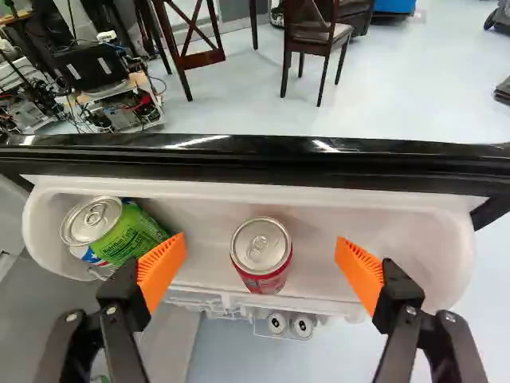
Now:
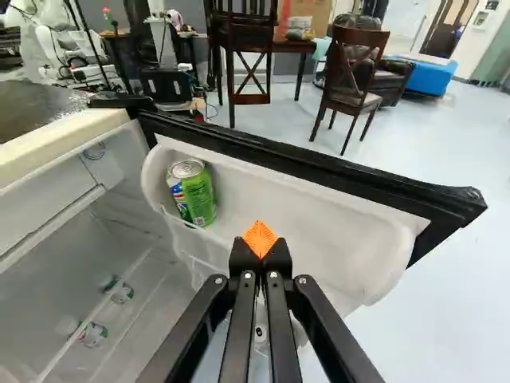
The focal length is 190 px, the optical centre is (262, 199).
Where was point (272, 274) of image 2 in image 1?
moved
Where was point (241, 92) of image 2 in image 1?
[188, 53]
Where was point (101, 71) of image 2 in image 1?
[13, 69]
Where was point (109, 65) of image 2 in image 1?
[21, 59]
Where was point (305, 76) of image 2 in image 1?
[260, 16]
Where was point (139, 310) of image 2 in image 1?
hidden
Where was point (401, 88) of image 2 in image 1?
[369, 12]
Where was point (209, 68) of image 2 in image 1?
[142, 30]
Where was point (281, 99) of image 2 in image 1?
[238, 51]
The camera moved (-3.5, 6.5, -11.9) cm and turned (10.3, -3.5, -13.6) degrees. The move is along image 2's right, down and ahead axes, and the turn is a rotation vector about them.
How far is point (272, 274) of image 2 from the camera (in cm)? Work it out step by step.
Match in image 1: it moved, so can't triangulate
Depth ≈ 12.8 cm
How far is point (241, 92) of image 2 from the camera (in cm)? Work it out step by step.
Match in image 1: (188, 53)
Lens distortion: small
Corrected for the turn = (188, 53) rotated by (-10.3, 3.5, 13.6) degrees = (236, 93)
Disparity in x = 236 - 241 = -5 px, too small to triangulate
Depth ≈ 176.1 cm
